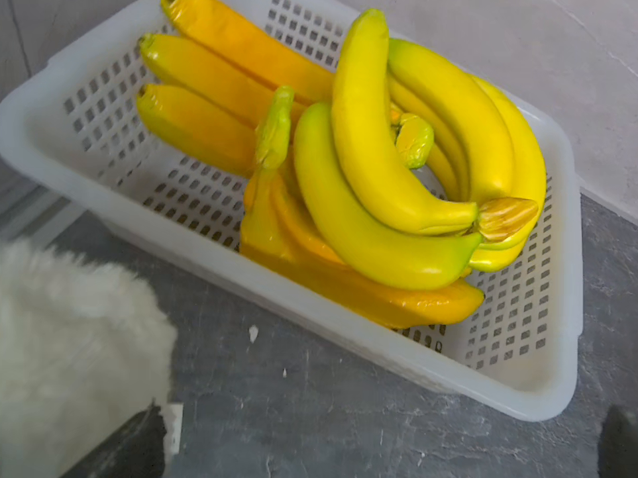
1. 20 centimetres — is the surface at 552,113 closer than that to the camera?
no
2. Checking: how far is the surface at 433,447 from my camera right now, in cm? Round it. Say it as you would aloud.
thirty-two centimetres
3. What's the depth of the surface at 493,302 in this frame, in cm? Round it. Say it as you would aloud.
thirty-four centimetres
4. what depth is the surface at 134,180 at
(Unit: cm) Round it. Say it as you would aloud.
thirty-five centimetres
5. Distance of the surface at 163,112 from camera < 12 centimetres?
no
